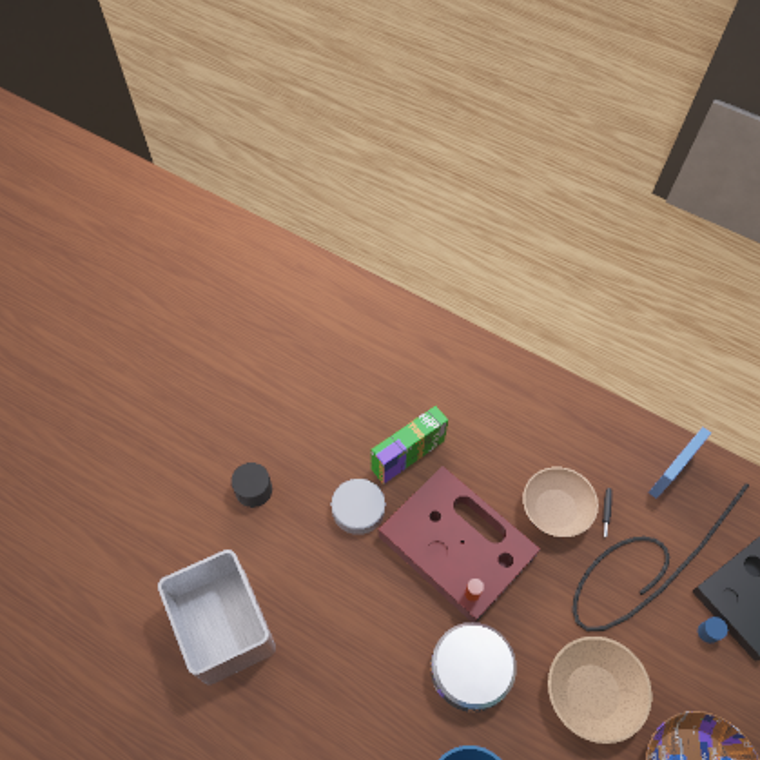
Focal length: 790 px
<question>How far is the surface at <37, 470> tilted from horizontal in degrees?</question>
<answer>0 degrees</answer>
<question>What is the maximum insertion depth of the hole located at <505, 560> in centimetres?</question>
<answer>1.9 centimetres</answer>
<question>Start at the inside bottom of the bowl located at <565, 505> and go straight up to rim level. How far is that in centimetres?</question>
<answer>2.3 centimetres</answer>
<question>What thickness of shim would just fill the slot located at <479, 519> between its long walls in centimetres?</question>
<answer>2.5 centimetres</answer>
